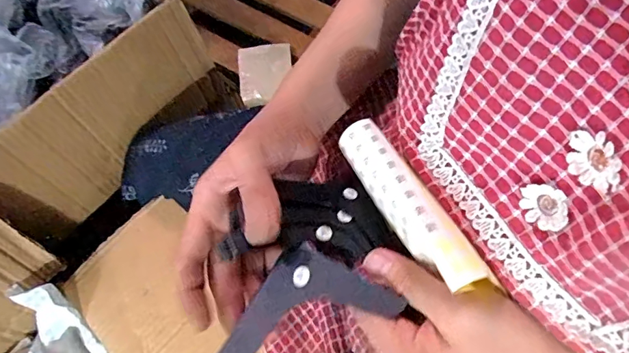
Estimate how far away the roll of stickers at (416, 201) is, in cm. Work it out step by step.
Endpoints: (346, 128), (473, 290)
Real size ~ 11.8 cm
Size in pixels = sqrt((473 - 346)**2 + (290 - 128)**2) = 206 px
Focal length ~ 450 px
Distance = focal length * real size / size in pixels = 450 * 11.8 / 206 = 25.8 cm
